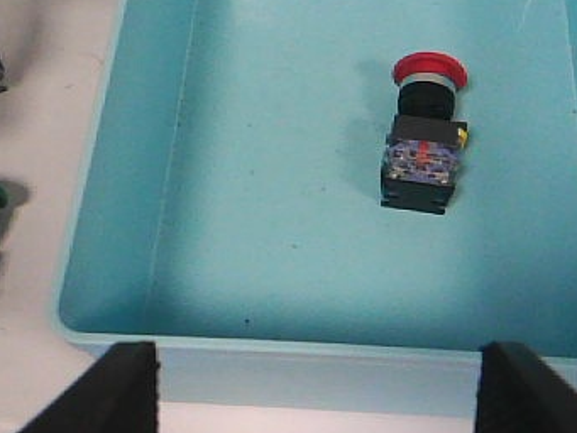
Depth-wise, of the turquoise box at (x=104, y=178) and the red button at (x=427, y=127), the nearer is the turquoise box.
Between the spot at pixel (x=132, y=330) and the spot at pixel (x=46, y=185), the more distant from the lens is the spot at pixel (x=46, y=185).
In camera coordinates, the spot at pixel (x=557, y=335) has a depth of 15.2 inches.
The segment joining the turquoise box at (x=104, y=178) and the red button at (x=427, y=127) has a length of 6.3 inches.
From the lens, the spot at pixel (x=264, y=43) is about 18.4 inches away.
